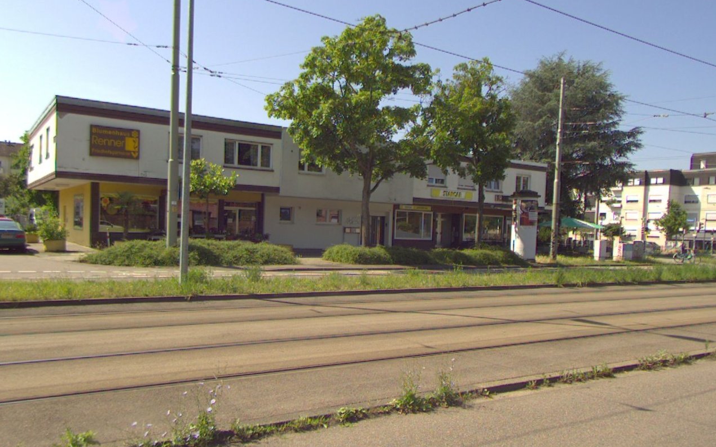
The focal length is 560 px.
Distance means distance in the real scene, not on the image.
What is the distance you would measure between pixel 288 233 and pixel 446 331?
2625cm

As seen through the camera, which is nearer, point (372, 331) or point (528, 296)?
point (372, 331)

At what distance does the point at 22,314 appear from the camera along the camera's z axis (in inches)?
322

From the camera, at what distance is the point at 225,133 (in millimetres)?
29864

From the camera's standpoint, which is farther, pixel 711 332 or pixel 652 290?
pixel 652 290

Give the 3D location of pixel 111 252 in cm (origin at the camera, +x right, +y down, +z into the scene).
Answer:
(-926, 101, 1994)

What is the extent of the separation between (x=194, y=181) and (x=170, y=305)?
16.8 metres

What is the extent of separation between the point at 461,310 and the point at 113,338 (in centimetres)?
675

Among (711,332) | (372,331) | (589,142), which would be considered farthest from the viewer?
(589,142)

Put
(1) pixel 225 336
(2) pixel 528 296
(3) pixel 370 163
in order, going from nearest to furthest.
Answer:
(1) pixel 225 336 → (2) pixel 528 296 → (3) pixel 370 163

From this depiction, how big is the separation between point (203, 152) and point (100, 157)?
538 centimetres

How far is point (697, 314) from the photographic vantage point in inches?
491

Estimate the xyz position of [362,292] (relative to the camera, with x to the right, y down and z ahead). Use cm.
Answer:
(8, 155, 1303)

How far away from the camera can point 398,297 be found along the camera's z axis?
12719 mm

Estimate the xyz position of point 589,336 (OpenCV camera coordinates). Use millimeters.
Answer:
(3571, 1704, 9105)

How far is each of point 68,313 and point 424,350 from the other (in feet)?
18.4

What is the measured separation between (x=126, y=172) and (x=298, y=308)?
64.6 ft

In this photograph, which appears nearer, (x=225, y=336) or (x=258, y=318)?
(x=225, y=336)

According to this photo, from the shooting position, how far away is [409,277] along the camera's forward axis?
15.1 m

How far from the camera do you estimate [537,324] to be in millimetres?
9970

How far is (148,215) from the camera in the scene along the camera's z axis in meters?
34.6

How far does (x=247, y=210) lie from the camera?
3414cm

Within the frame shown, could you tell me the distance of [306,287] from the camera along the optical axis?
12.5 meters
